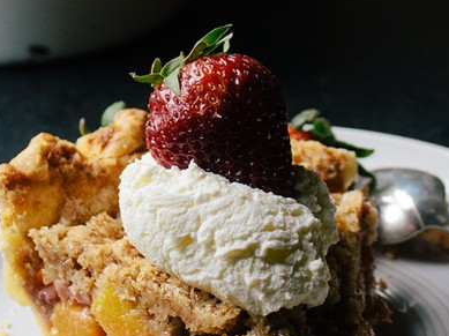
End to end, the whipped cream dollop near [231, 233] spans about 1.9 inches.
In reality, the ripe strawberry near [219, 116] is 1.2 inches wide.
The camera is separated from the whipped cream dollop near [231, 233] by 16.4 inches.
Straight-line distance, the whipped cream dollop near [231, 233] to the ripe strawberry near [219, 116]: 1.1 inches.
